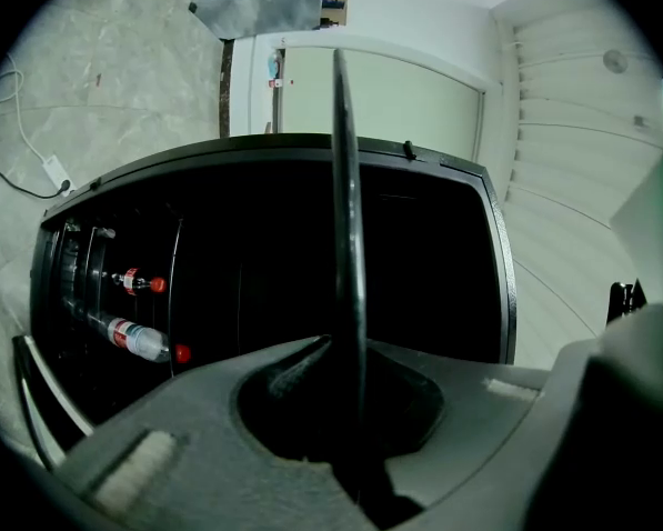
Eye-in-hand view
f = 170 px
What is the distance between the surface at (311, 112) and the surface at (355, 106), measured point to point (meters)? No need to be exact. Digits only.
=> 0.40
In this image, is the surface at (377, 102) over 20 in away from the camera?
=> Yep.
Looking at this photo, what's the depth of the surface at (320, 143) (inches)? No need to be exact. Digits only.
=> 5
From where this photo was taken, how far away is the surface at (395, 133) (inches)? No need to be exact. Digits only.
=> 49
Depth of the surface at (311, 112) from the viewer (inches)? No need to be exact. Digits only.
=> 45
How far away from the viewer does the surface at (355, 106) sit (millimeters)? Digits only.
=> 1111
